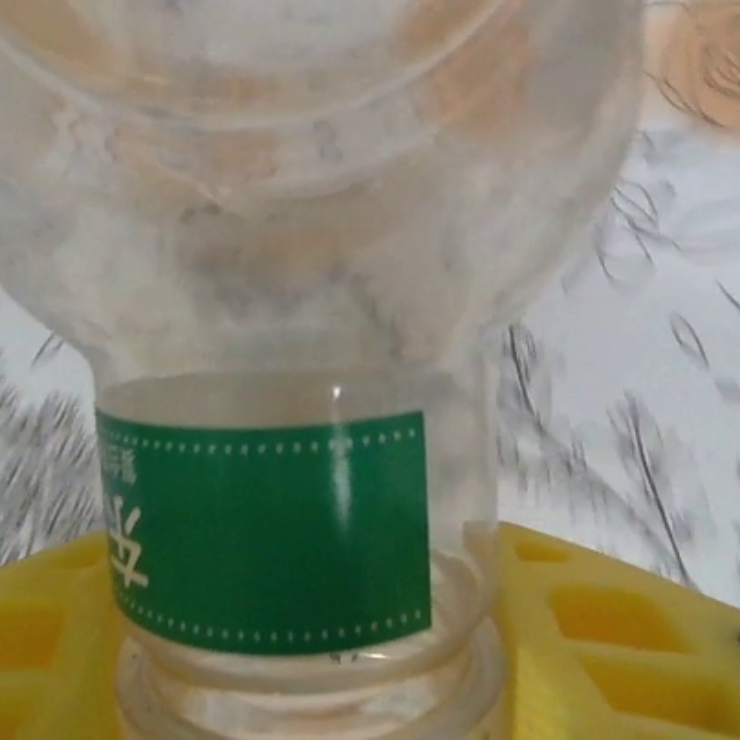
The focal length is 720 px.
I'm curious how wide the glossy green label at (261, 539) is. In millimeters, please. 19 millimeters
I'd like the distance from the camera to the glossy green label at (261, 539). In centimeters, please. 6.1 centimeters
